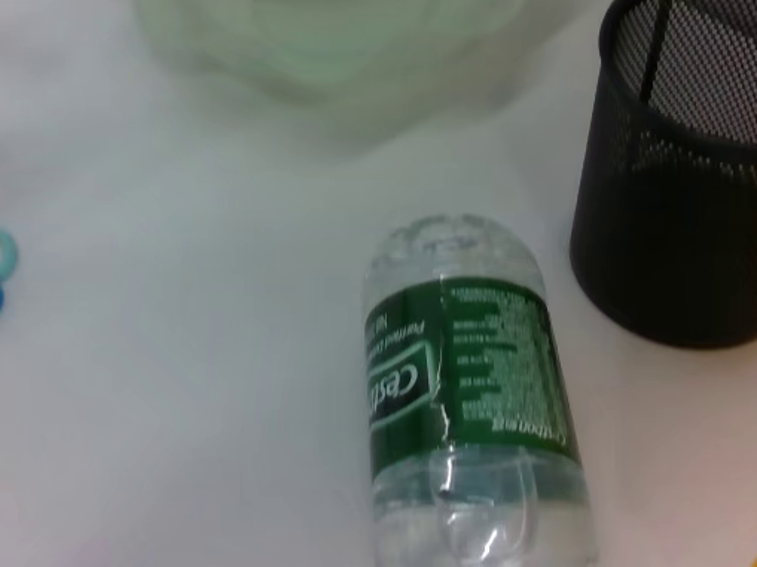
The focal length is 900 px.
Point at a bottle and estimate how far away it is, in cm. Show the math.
Position in the image: (473, 448)
Opposite edges: (369, 398), (564, 389)
Size in pixels = √((564 - 369)² + (398 - 389)²) = 195 px
Actual size ≈ 5.6 cm
Distance from the camera = focal length · actual size / size in pixels = 900 · 5.6 / 195 = 25.8 cm
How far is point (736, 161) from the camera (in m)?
0.236
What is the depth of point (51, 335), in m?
0.345
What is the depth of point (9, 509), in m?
0.304
